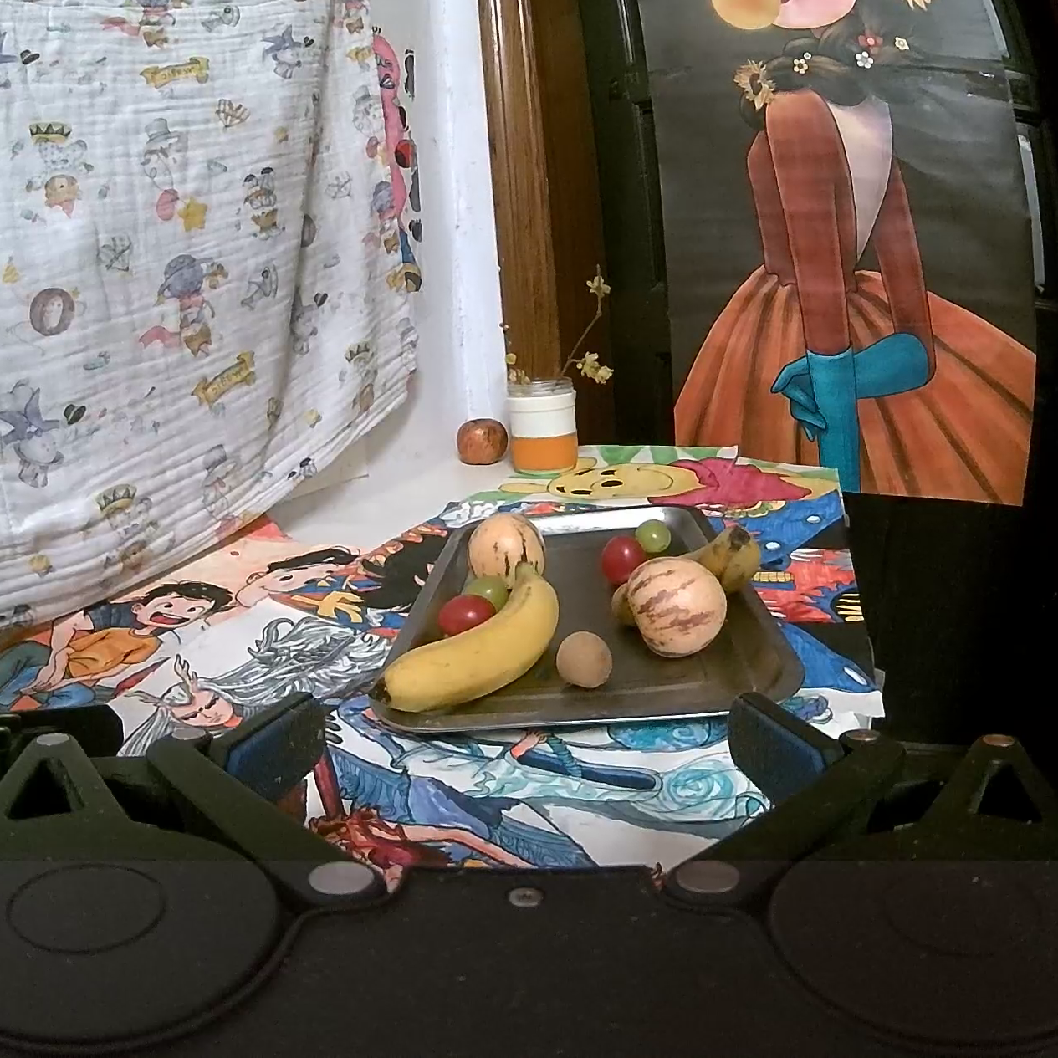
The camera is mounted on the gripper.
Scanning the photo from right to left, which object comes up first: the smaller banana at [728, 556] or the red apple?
the smaller banana

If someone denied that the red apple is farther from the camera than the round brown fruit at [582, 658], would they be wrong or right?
wrong

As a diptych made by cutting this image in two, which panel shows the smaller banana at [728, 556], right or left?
right

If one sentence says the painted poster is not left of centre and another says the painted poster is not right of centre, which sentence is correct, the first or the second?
the first

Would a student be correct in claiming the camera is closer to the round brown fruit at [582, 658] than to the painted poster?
yes

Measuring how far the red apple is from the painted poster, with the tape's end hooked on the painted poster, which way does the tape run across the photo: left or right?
left

